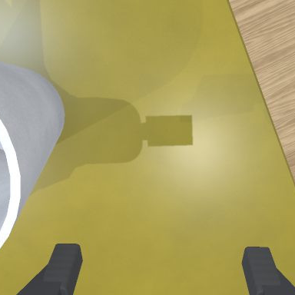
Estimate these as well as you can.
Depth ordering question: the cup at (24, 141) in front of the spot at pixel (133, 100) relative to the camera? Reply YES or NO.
YES.
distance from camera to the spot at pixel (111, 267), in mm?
236 mm.
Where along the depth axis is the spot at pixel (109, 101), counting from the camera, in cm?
20.1 cm.
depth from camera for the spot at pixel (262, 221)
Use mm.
230 mm.
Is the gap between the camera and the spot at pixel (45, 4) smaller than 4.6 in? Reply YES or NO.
NO.
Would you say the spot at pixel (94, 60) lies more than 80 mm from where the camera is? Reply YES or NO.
YES.
